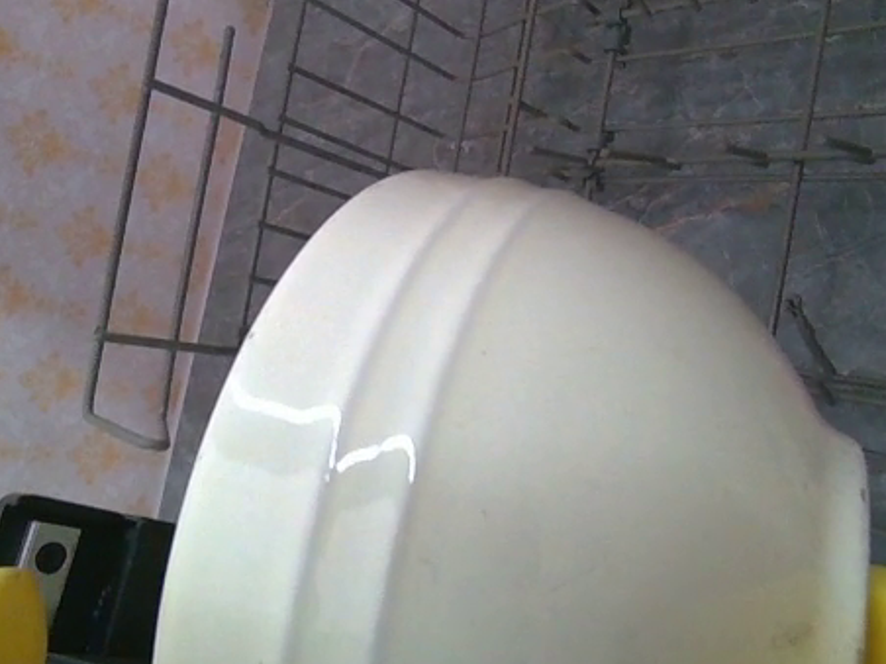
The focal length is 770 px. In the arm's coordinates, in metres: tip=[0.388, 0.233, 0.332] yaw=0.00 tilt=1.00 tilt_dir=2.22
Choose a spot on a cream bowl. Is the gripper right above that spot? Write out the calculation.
Cream bowl: at (514, 498)
Going straight down, the gripper lands at: (426, 602)
Error right in the image ≈ 0.025 m
Error up in the image ≈ 0.011 m
Image right, in the arm's axes = (cos(yaw), sin(yaw)) = (cos(0.00), sin(0.00)) = (1.000, 0.000)
Image up, in the arm's axes = (-sin(yaw), cos(yaw)) = (0.000, 1.000)
Move = error right × image right + error up × image up = 0.025 × (1.000, 0.000) + 0.011 × (0.000, 1.000) = (0.025, 0.011) m
Goal = tip + move = (0.388, 0.233) + (0.025, 0.011) = (0.413, 0.244) m
Distance to move = √(0.025² + 0.011²) = 0.027 m
Lined up (within 0.02 m)? 0.027 ≥ 0.02, so no
